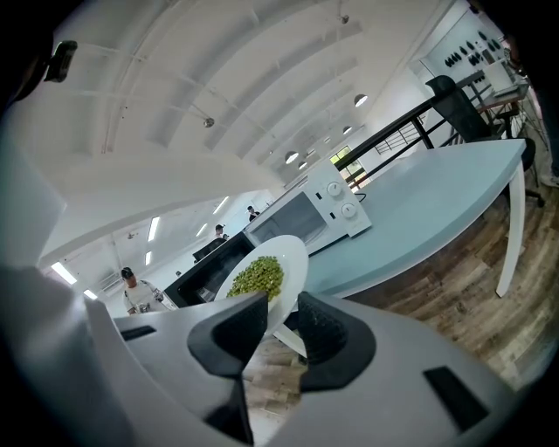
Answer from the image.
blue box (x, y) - Not in the image
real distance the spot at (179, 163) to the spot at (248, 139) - 2.4 m
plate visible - Yes
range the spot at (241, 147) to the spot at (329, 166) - 4.6 m
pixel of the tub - No tub in this image
